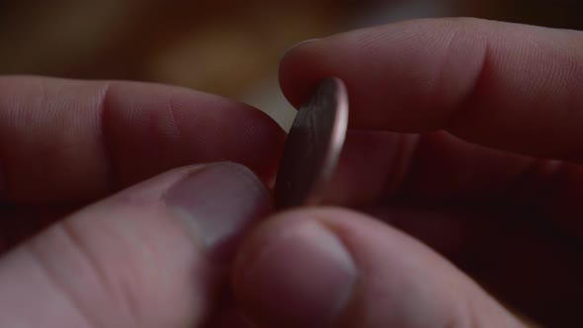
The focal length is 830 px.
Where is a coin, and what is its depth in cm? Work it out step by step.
Position in the image: (313, 146)
Edges: (291, 206), (337, 78)
Size in pixels = √((337 − 291)² + (206 − 78)²) = 136 px
Real size ≈ 2.2 cm
Depth = focal length × real size / size in pixels = 830 × 2.2 / 136 = 13.4 cm
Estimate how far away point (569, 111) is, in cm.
16.4
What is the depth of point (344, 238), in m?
0.126
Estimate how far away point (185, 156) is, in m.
0.175
